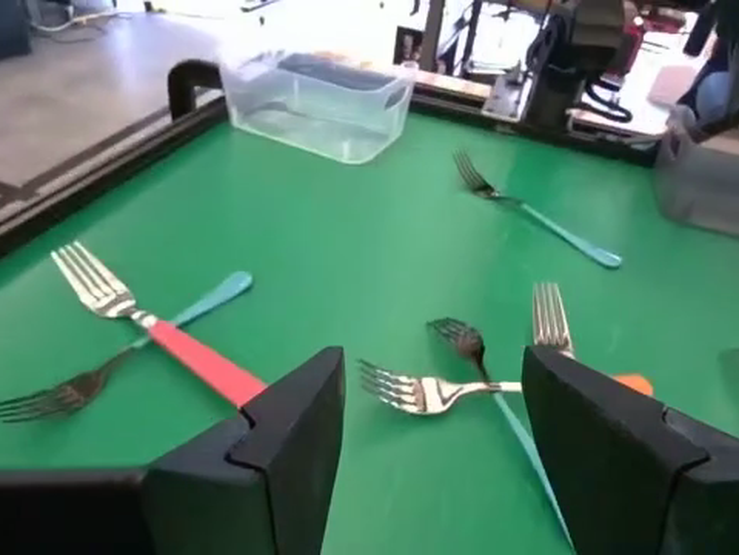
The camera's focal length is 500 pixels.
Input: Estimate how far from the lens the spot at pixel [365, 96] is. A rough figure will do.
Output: Maybe 0.51 m.
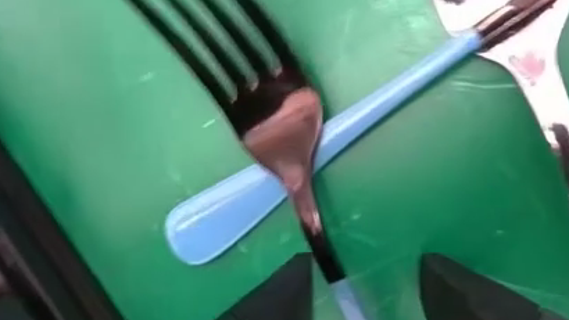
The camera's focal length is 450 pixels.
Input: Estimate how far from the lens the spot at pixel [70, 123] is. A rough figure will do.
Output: Maybe 0.14 m.
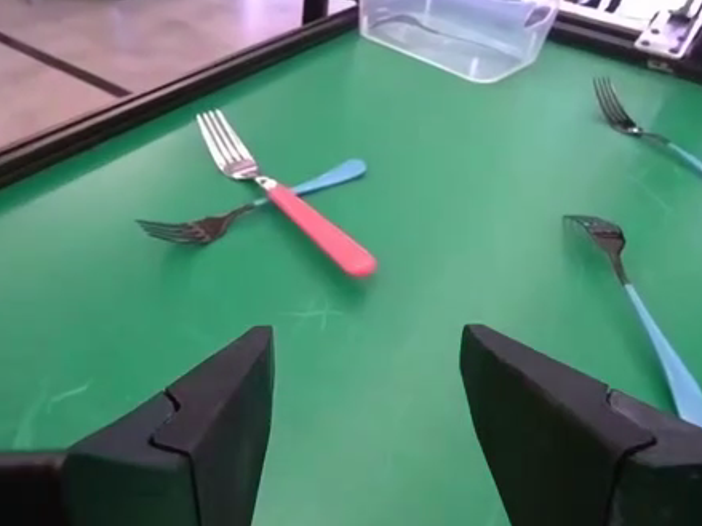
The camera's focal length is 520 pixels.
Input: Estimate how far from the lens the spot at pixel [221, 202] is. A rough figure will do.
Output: Maybe 0.35 m.
